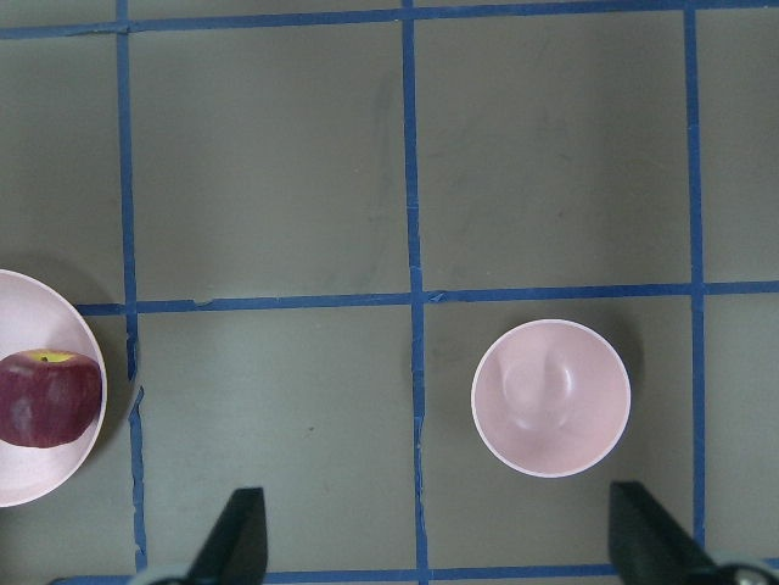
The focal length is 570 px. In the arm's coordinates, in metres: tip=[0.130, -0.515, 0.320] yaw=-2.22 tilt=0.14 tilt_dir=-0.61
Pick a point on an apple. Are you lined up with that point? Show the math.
Apple: at (50, 386)
Going straight down, the gripper lands at: (412, 376)
Offset right in the picture ≈ -0.264 m
Offset up in the picture ≈ 0.007 m
Picture right, in the arm's axes = (cos(yaw), sin(yaw)) = (cos(-2.22), sin(-2.22)) = (-0.605, -0.797)
Picture up, in the arm's axes = (-sin(yaw), cos(yaw)) = (0.797, -0.605)
Move = offset right × picture right + offset up × picture up = -0.264 × (-0.605, -0.797) + 0.007 × (0.797, -0.605) = (0.165, 0.206) m
Goal = tip + move = (0.130, -0.515) + (0.165, 0.206) = (0.295, -0.309) m
Distance to move = √(0.165² + 0.206²) = 0.264 m
Lined up (within 0.02 m)? 0.264 ≥ 0.02, so no
